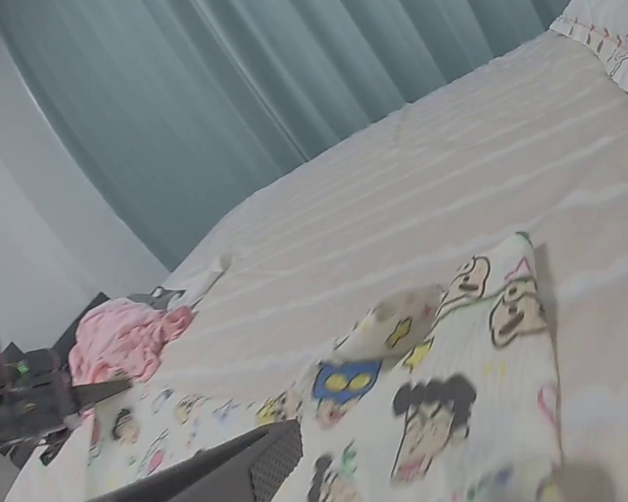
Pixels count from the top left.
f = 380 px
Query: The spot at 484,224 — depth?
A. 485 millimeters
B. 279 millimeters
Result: B
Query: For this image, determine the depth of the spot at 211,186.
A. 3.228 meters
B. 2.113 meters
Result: B
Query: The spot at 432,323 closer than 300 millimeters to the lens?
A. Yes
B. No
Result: A
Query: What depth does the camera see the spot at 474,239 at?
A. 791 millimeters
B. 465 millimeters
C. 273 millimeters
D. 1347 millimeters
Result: C
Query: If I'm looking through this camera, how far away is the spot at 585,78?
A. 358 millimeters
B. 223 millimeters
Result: A
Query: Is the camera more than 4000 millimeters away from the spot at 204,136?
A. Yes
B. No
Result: B
